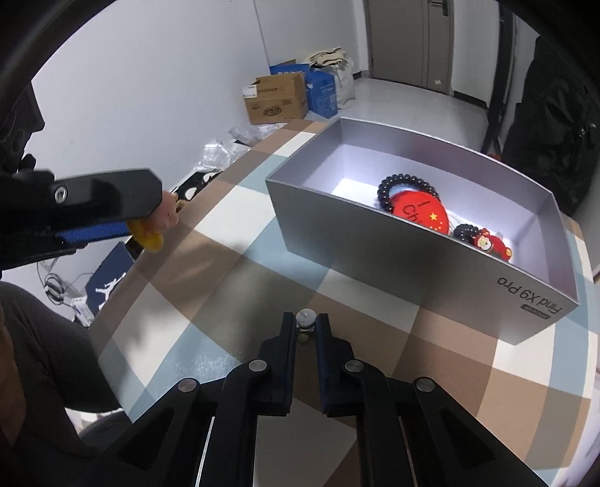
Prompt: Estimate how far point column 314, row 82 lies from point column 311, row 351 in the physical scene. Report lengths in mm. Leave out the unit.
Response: 1245

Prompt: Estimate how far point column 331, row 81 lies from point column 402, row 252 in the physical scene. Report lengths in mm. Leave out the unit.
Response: 1342

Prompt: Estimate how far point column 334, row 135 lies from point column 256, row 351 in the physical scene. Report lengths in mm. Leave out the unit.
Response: 160

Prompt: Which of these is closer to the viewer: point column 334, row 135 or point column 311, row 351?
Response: point column 311, row 351

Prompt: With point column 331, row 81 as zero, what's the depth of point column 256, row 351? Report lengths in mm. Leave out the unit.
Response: -875

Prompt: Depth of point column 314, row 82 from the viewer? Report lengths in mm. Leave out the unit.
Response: 919

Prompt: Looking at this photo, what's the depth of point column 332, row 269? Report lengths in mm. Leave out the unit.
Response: 151

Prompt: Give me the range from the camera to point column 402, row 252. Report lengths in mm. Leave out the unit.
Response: 101

